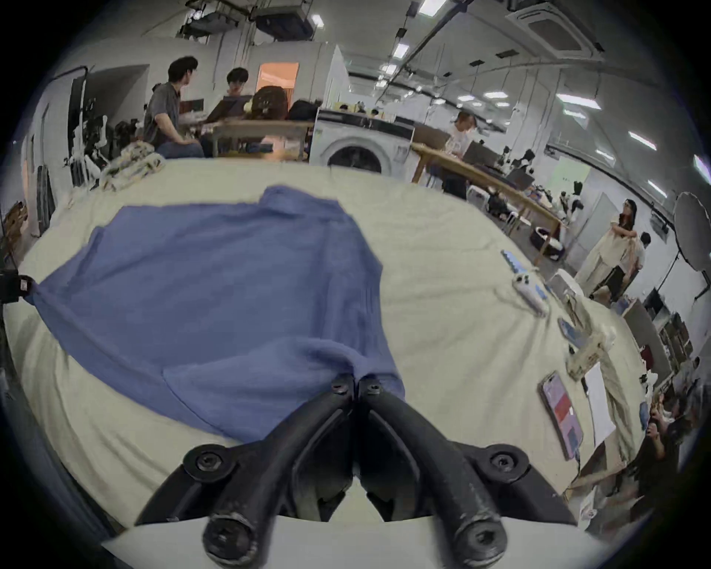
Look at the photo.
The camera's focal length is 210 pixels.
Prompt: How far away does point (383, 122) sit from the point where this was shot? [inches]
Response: Approximately 38.2 in

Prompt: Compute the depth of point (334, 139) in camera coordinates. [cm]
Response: Approximately 104.3 cm

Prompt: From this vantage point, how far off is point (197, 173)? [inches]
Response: Approximately 21.5 in

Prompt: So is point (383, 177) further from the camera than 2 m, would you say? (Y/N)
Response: N

